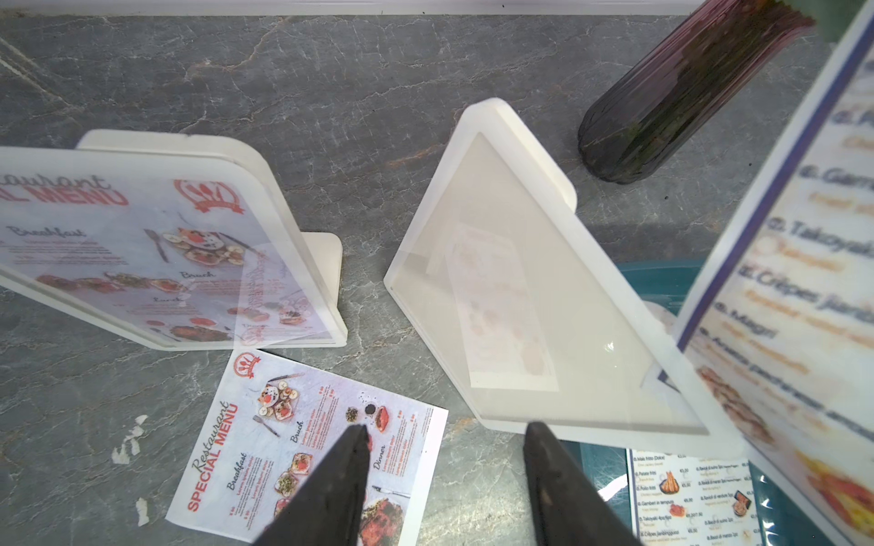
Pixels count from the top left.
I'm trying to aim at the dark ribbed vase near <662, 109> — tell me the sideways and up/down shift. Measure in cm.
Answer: right by 21.1 centimetres, up by 8.3 centimetres
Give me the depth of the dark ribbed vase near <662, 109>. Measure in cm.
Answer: 29.2 centimetres
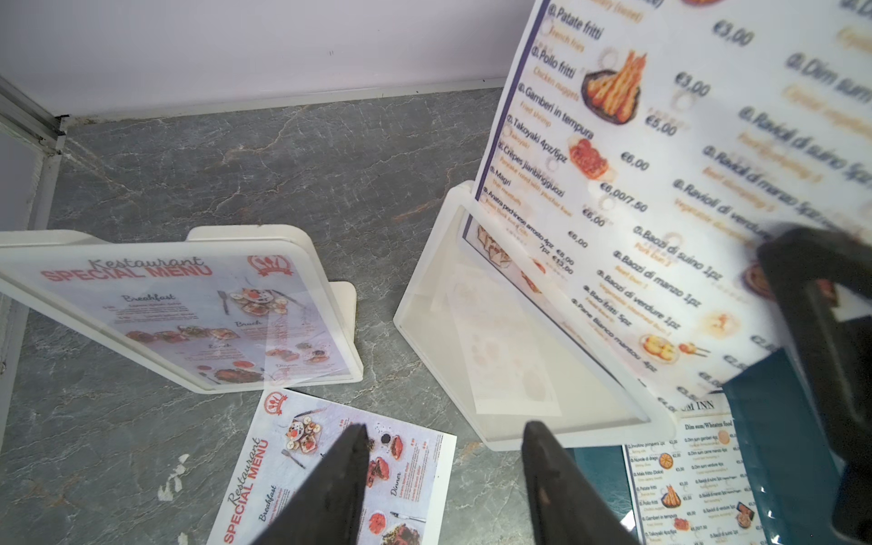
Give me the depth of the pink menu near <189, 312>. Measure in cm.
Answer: 19.9 centimetres
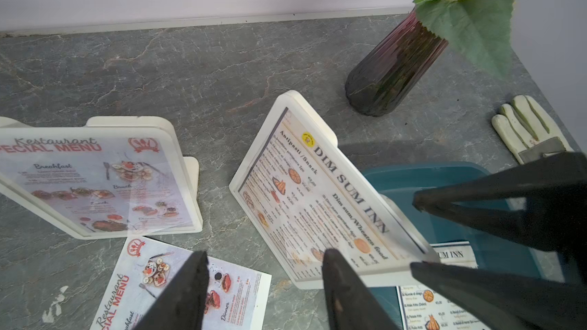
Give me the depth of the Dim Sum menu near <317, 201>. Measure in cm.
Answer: 20.6 centimetres
